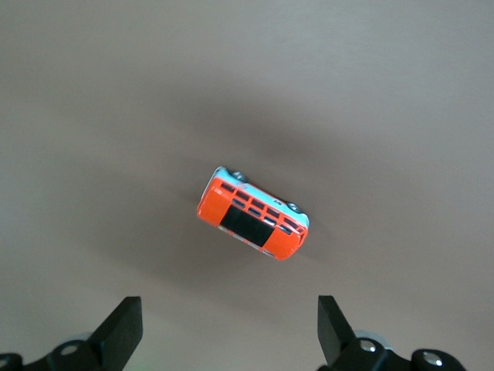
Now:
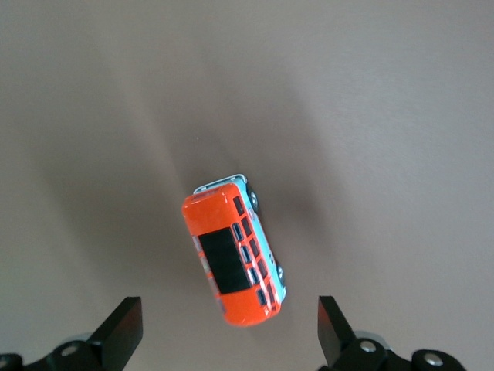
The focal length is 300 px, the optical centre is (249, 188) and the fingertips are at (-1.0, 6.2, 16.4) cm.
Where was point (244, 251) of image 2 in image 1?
[252, 211]
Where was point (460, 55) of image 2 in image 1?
out of view
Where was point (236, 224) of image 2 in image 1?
[234, 199]
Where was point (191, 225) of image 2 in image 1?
[211, 221]
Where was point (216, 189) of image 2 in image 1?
[207, 189]
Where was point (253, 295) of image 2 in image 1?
[279, 232]
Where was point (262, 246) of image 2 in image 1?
[264, 199]
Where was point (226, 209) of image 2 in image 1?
[222, 196]
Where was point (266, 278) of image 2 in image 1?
[280, 216]
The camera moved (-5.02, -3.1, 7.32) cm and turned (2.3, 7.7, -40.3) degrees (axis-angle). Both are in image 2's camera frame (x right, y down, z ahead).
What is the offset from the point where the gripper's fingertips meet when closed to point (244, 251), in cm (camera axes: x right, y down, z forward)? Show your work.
In image 1: (252, 211)
Lens distortion: small
Without the rotation = (252, 211) rotated by (-2.3, -7.7, 40.3) degrees = (195, 205)
Parallax in x = 195 - 244 = -49 px
Pixels from centre = 195 - 249 = -54 px
Depth = (focal length × move right - pixels from centre × move ahead) / parallax = (300 × (-5.02) - (-54) × 7.32) / (-49) = (-1506 - (-395.28)) / (-49) = -1110.72 / (-49) = 22.7 cm
Right of the camera = (x - centre x) × depth / focal length = (244 - 249) × 22.7 / 300 = -0.4 cm
Down from the camera = (y - centre y) × depth / focal length = (251 - 188) × 22.7 / 300 = 4.8 cm
From the fingertips = (right, down, depth) - fingertips = (-0.4, 4.8, 22.7) - (-1.0, 6.2, 16.4) = (0.6, -1.4, 6.3) cm
Between the fingers? no
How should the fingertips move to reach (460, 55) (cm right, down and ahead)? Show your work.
In image 1: out of view, so can't triangulate
Depth ≈ 21.6 cm
Right of the camera ≈ 15.4 cm
Down from the camera ≈ -9.7 cm
From the fingertips = (right, down, depth) - fingertips = (15.4, -9.7, 21.6) - (-1.0, 6.2, 16.4) = (16.4, -15.9, 5.2) cm
Between the fingers? no
